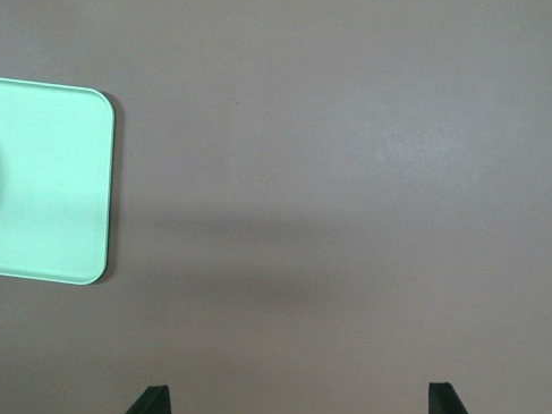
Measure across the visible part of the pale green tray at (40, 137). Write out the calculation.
Real span: about 26.5 cm
Opposite edges: (29, 276), (40, 83)
Apparent span = sqrt((40 - 29)^2 + (276 - 83)^2) = 193 px
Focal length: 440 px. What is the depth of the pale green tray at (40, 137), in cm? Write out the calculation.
Depth = focal length * real span / apparent span = 440 * 26.5 / 193 = 60.4 cm
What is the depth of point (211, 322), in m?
0.617
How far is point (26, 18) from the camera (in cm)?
57.0
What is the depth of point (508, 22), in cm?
55.4
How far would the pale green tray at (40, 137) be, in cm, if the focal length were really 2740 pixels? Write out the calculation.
Depth = focal length * real span / apparent span = 2740 * 26.5 / 193 = 376.2 cm
